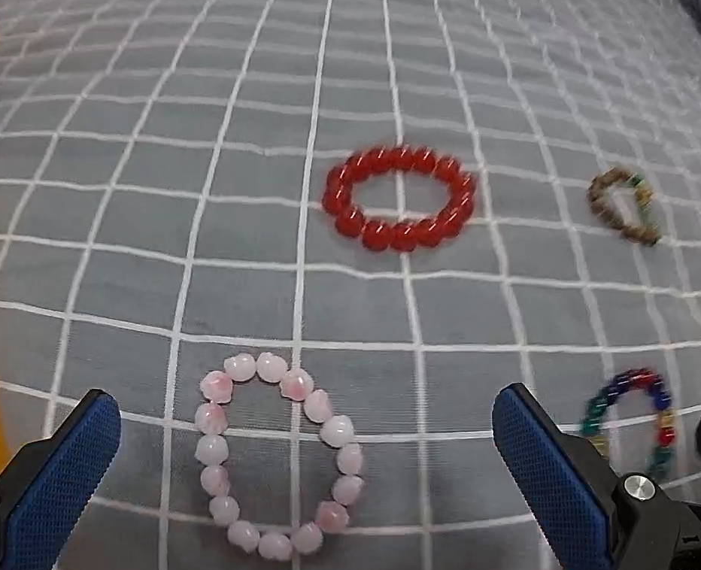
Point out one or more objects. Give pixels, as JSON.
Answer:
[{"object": "pink bracelet", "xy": [279, 467]}]

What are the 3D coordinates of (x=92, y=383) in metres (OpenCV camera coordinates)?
(-0.100, 0.040, 0.159)

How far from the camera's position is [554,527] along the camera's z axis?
3.02 inches

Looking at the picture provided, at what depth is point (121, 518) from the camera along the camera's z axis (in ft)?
0.455

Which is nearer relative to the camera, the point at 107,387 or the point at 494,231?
the point at 107,387

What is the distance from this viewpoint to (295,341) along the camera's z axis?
0.601 ft

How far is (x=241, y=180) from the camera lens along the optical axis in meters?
0.221

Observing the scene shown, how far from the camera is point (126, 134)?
227 millimetres

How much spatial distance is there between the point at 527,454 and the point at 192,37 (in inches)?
12.93

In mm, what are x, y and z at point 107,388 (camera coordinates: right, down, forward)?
(-94, 41, 160)

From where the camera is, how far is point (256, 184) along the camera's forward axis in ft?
0.726

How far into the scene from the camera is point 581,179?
262 millimetres

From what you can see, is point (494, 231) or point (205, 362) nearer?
point (205, 362)

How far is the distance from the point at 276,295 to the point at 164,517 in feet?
0.331

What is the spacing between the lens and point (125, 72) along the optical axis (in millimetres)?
257

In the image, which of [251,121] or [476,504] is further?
[251,121]

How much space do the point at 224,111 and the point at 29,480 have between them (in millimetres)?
228

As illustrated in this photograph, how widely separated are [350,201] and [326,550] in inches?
6.12
